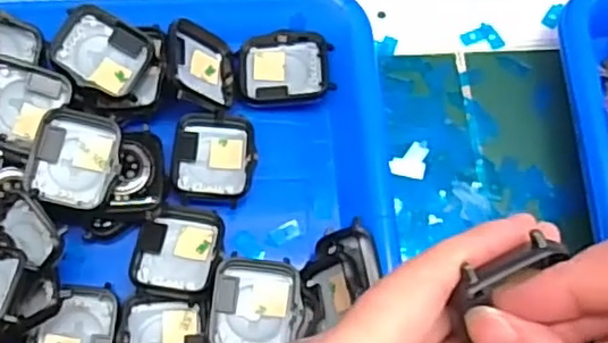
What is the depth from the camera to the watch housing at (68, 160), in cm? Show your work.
Edges: (75, 111), (75, 211)
True size parallel to the image plane ≈ 4.4 cm
Apparent size = 211 - 111 = 100 px
Focal length ≈ 710 px
Depth = focal length × true size / apparent size = 710 × 4.4 / 100 = 31.2 cm
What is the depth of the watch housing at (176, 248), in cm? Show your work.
Edges: (133, 252), (219, 252)
True size parallel to the image plane ≈ 3.9 cm
Apparent size = 219 - 133 = 86 px
Depth = focal length × true size / apparent size = 710 × 3.9 / 86 = 32.2 cm
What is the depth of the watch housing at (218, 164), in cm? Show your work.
Edges: (211, 115), (211, 201)
True size parallel to the image plane ≈ 4.0 cm
Apparent size = 201 - 115 = 86 px
Depth = focal length × true size / apparent size = 710 × 4.0 / 86 = 33.0 cm
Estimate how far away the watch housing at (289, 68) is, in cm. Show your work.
Edges: (237, 68), (328, 68)
True size parallel to the image plane ≈ 4.5 cm
Apparent size = 328 - 237 = 91 px
Depth = focal length × true size / apparent size = 710 × 4.5 / 91 = 35.1 cm
